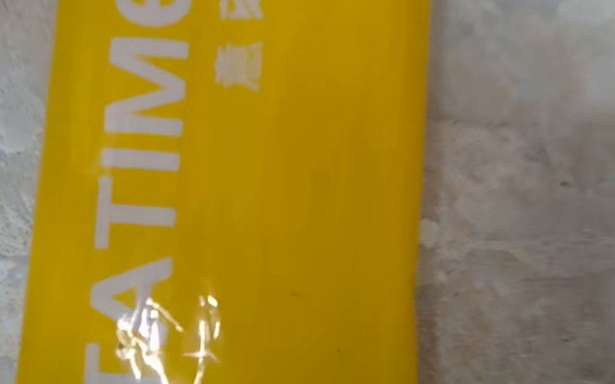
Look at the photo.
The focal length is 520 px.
Query: Which of these two is further from the camera: the spot at pixel (x=500, y=96), the spot at pixel (x=67, y=82)?
(A) the spot at pixel (x=500, y=96)
(B) the spot at pixel (x=67, y=82)
Result: A
Query: I need to know: is the spot at pixel (x=511, y=26) over 6 cm from the camera?
(A) No
(B) Yes
Result: B
Query: Measure the straight-line distance from the spot at pixel (x=540, y=158) to the spot at pixel (x=67, y=82).
(A) 5.1 cm
(B) 11.1 cm
Result: B
Query: Which would the camera see as farther away: the spot at pixel (x=40, y=382) or the spot at pixel (x=540, y=158)?
(A) the spot at pixel (x=540, y=158)
(B) the spot at pixel (x=40, y=382)
Result: A
Query: Estimate how far from the lens the spot at pixel (x=93, y=137) is.
(A) 5.7 cm
(B) 10.8 cm
Result: B
Query: Report the depth value at the spot at pixel (x=220, y=278).
(A) 10.3 cm
(B) 4.9 cm
Result: A
Query: Find the distance between the spot at pixel (x=220, y=278) and the spot at pixel (x=500, y=96).
(A) 13.3 cm
(B) 8.3 cm
Result: B
